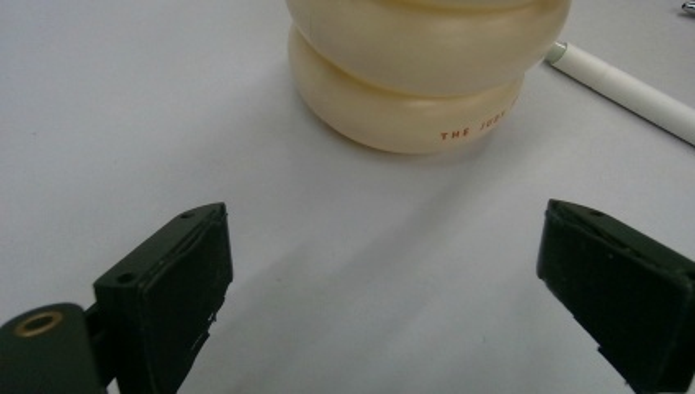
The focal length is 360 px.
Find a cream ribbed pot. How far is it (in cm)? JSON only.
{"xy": [426, 74], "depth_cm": 10.8}
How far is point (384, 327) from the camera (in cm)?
12.0
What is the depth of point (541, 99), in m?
0.179
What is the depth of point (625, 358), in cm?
6.9
